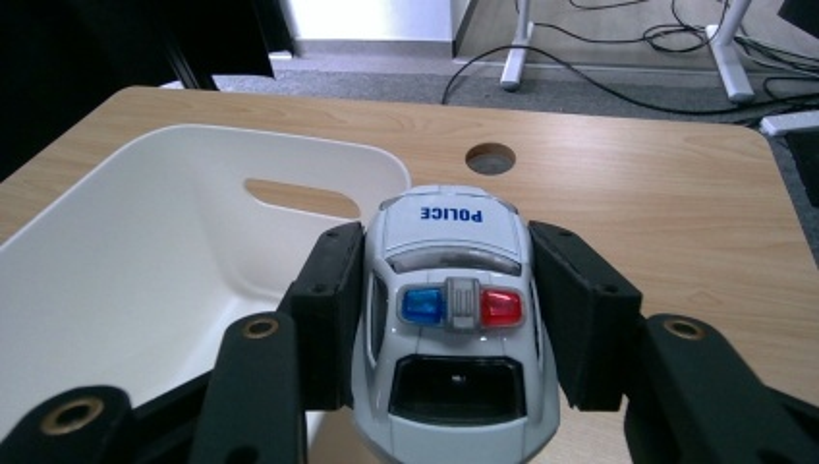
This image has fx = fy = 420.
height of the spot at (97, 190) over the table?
14 cm
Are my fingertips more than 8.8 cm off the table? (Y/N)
Y
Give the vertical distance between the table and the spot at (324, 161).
13 cm
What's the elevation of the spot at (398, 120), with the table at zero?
0 cm
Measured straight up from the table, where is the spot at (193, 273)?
5 cm
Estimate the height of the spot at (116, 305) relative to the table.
8 cm
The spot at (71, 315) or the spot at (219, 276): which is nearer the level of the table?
the spot at (219, 276)
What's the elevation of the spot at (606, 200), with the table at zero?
0 cm
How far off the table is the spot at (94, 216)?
13 cm
